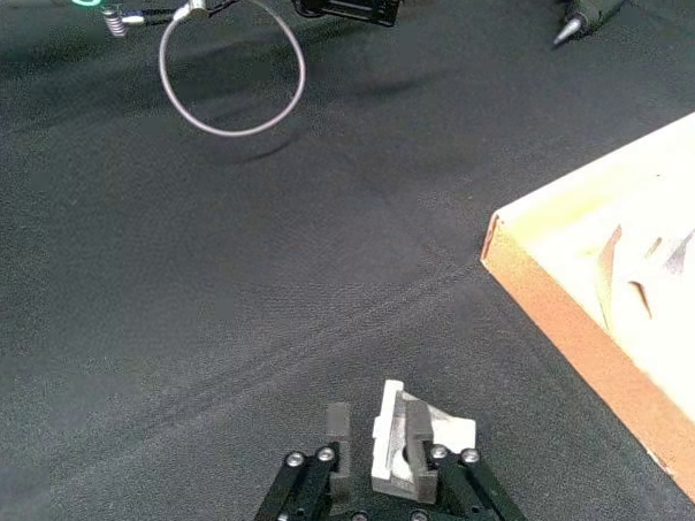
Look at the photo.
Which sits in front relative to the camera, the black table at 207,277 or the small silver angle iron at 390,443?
the small silver angle iron
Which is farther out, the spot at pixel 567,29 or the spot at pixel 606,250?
I'd go with the spot at pixel 567,29.
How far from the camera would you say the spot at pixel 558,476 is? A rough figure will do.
Looks like 18 cm.
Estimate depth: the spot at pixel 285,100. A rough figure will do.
Approximately 33 cm.
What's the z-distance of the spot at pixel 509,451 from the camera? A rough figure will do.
19 cm.
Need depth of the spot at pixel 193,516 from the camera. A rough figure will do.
Depth: 18 cm.
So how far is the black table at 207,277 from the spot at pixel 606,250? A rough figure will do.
Roughly 22 cm.
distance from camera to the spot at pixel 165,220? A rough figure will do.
Close to 27 cm.
